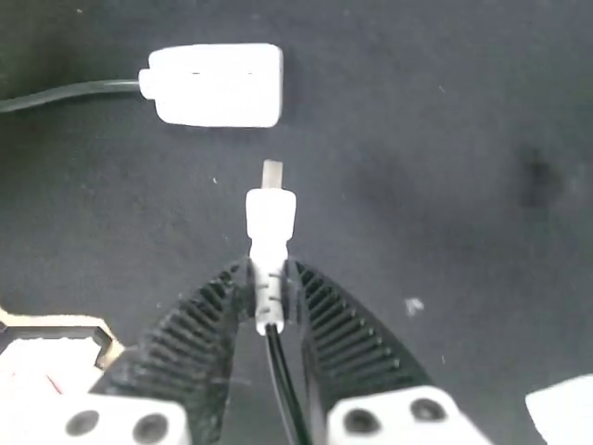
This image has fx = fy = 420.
Is point (345, 370) further away from the camera than the white plug seen at (271, 218)?
A) No
B) Yes
=> A) No
Which one is more in the foreground, point (526, 290) or point (346, 68)?
A) point (346, 68)
B) point (526, 290)
=> A) point (346, 68)
distance the white plug seen at (271, 218) and point (345, 370)
=> 2 inches
Answer this for the image: point (329, 333) closer to the camera than point (140, 318)?
A) No
B) Yes
=> B) Yes
How far away from the viewer does point (269, 293) sit?
A) 5 inches
B) 9 inches
C) 2 inches
D) 3 inches
=> A) 5 inches
Say the depth of point (182, 366).
A) 3 inches
B) 11 inches
C) 20 inches
D) 6 inches
=> A) 3 inches
